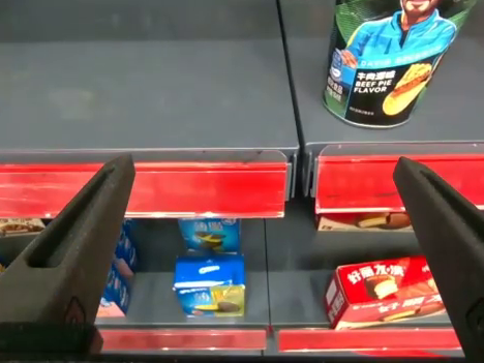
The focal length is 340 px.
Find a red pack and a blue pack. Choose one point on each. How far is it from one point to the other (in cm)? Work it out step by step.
Red pack: at (381, 291), depth ≈ 46.7 cm
Blue pack: at (210, 276), depth ≈ 46.5 cm
Difference across the image ≈ 23.7 cm
Depth difference = 46.7 - 46.5 = 0.2 cm
Total distance = sqrt(difference across the image^2 + depth difference^2) = sqrt(23.7^2 + 0.2^2) = 23.7 cm
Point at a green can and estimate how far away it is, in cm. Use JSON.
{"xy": [396, 26], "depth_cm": 18.5}
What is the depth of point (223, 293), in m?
0.478
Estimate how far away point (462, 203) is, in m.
0.094
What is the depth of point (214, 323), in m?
0.542
